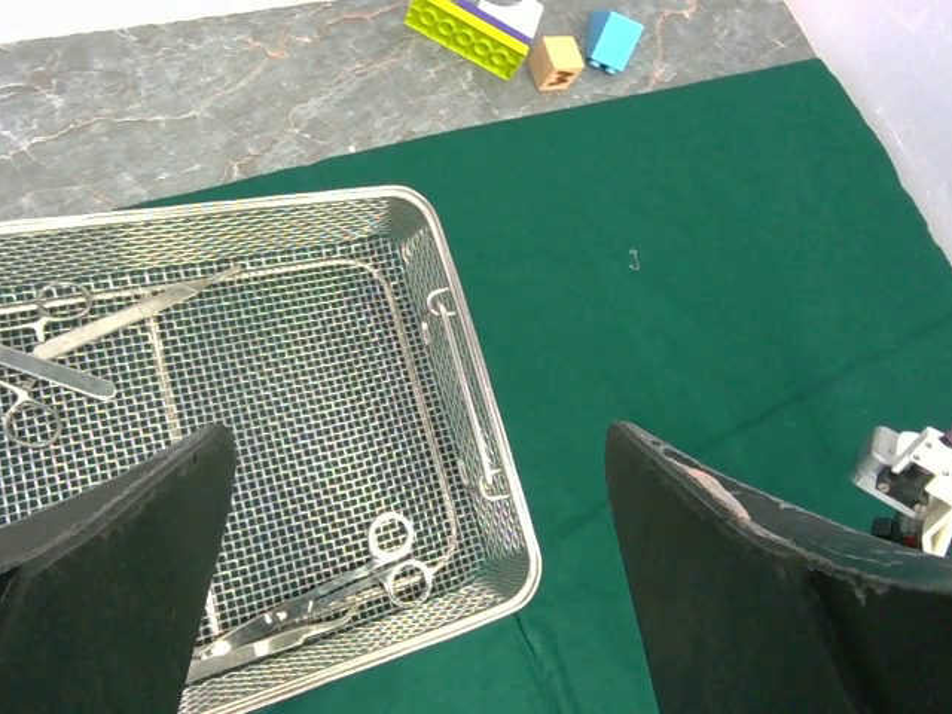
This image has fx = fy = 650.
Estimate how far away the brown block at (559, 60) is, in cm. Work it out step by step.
Real size ≈ 4.0 cm
Edges: (531, 69), (580, 55)
Size in pixels = √((580 - 531)² + (69 - 55)²) = 51 px
Depth = focal length · real size / size in pixels = 650 · 4.0 / 51 = 51.0 cm
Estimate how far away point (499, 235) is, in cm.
48.2
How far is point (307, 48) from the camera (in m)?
0.472
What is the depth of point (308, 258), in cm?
42.4
